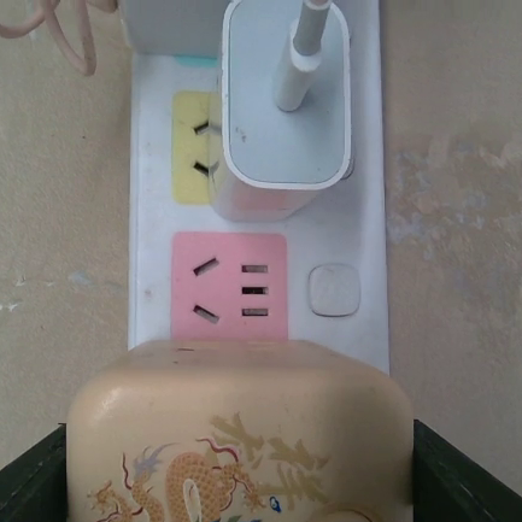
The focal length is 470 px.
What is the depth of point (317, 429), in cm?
7.8
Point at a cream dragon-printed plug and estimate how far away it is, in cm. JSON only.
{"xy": [227, 461], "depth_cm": 7.5}
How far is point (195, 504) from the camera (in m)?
0.074
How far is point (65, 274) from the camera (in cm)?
16.9
